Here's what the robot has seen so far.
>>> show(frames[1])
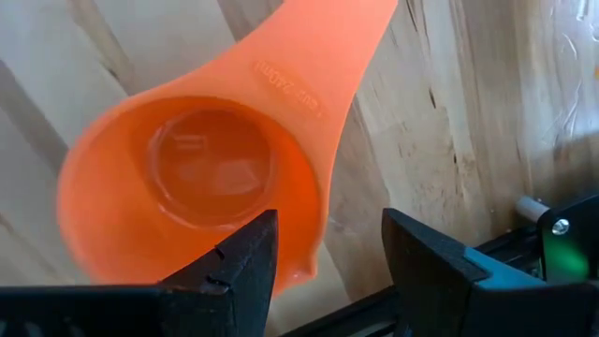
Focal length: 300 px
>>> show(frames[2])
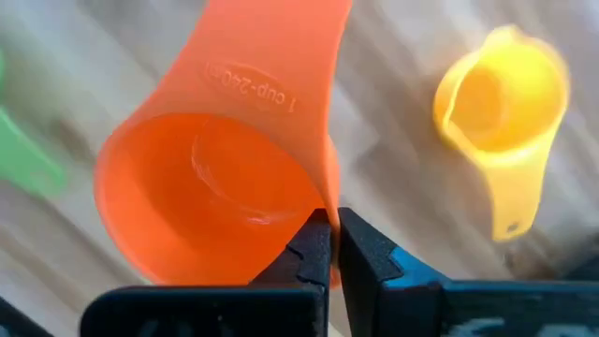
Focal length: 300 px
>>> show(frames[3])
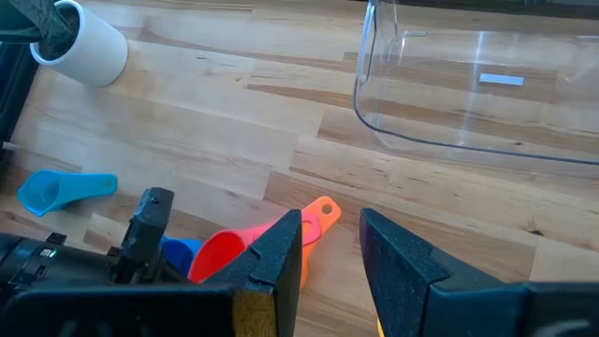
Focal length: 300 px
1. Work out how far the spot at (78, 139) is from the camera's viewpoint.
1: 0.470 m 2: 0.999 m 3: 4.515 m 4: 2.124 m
1
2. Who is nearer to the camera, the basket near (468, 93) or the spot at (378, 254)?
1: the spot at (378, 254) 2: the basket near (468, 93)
1
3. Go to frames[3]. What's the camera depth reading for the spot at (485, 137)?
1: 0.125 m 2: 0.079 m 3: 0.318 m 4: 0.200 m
3
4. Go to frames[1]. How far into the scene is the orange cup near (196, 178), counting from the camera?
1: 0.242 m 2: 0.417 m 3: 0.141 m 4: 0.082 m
3
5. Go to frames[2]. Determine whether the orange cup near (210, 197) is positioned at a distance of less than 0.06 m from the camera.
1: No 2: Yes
1
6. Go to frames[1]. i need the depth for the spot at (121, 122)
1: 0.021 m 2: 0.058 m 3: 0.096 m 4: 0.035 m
3
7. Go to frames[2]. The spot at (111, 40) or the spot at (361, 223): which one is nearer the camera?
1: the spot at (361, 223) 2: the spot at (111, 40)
1
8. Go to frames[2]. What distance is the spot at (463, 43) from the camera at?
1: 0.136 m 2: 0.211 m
2
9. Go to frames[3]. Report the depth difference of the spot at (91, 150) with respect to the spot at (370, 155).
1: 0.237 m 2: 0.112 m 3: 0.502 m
2
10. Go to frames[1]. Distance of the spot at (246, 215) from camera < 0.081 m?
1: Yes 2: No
2
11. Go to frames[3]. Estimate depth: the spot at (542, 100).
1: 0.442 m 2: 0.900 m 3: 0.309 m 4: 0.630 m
3
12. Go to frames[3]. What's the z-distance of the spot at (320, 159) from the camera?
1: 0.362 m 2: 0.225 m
1
